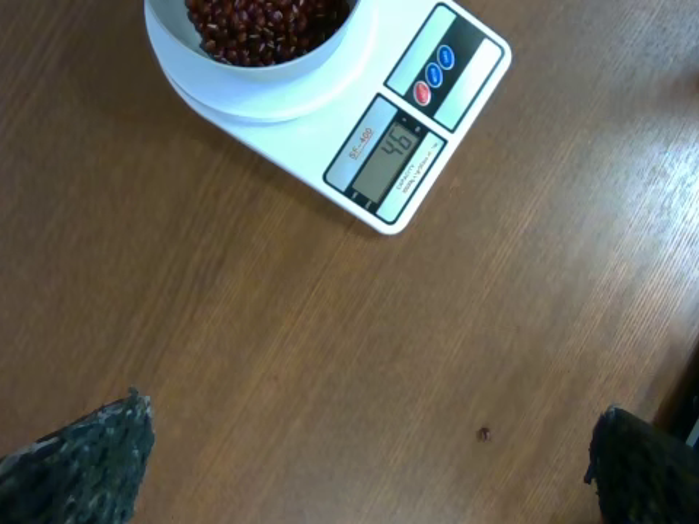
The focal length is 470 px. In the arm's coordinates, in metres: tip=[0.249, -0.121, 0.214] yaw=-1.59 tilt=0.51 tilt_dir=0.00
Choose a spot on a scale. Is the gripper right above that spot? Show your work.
Scale: pixel (360, 124)
Going straight down, the gripper lands at: (381, 332)
Error right in the picture ≈ -0.015 m
Error up in the picture ≈ 0.135 m
Picture right, in the arm's axes = (cos(yaw), sin(yaw)) = (cos(-1.59), sin(-1.59)) = (-0.019, -1.000)
Picture up, in the arm's axes = (-sin(yaw), cos(yaw)) = (1.000, -0.019)
Move = error right * picture right + error up * picture up = -0.015 * (-0.019, -1.000) + 0.135 * (1.000, -0.019) = (0.135, 0.012) m
New position = tip + move = (0.249, -0.121) + (0.135, 0.012) = (0.384, -0.109) m
Length of the move = sqrt(0.135^2 + 0.012^2) = 0.136 m
Lined up (within 0.02 m)? 0.136 >= 0.02, so no
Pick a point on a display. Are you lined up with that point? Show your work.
Display: pixel (399, 140)
Going straight down, the gripper lands at: (381, 332)
Error right in the picture ≈ 0.011 m
Error up in the picture ≈ 0.126 m
Picture right, in the arm's axes = (cos(yaw), sin(yaw)) = (cos(-1.59), sin(-1.59)) = (-0.019, -1.000)
Picture up, in the arm's axes = (-sin(yaw), cos(yaw)) = (1.000, -0.019)
Move = error right * picture right + error up * picture up = 0.011 * (-0.019, -1.000) + 0.126 * (1.000, -0.019) = (0.126, -0.013) m
New position = tip + move = (0.249, -0.121) + (0.126, -0.013) = (0.375, -0.134) m
Length of the move = sqrt(0.126^2 + (-0.013)^2) = 0.127 m
Lined up (within 0.02 m)? 0.127 >= 0.02, so no
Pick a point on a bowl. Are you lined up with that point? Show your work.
Bowl: pixel (318, 56)
Going straight down, the gripper lands at: (381, 332)
Error right in the picture ≈ -0.035 m
Error up in the picture ≈ 0.153 m
Picture right, in the arm's axes = (cos(yaw), sin(yaw)) = (cos(-1.59), sin(-1.59)) = (-0.019, -1.000)
Picture up, in the arm's axes = (-sin(yaw), cos(yaw)) = (1.000, -0.019)
Move = error right * picture right + error up * picture up = -0.035 * (-0.019, -1.000) + 0.153 * (1.000, -0.019) = (0.154, 0.032) m
New position = tip + move = (0.249, -0.121) + (0.154, 0.032) = (0.403, -0.089) m
Length of the move = sqrt(0.154^2 + 0.032^2) = 0.157 m
Lined up (within 0.02 m)? 0.157 >= 0.02, so no
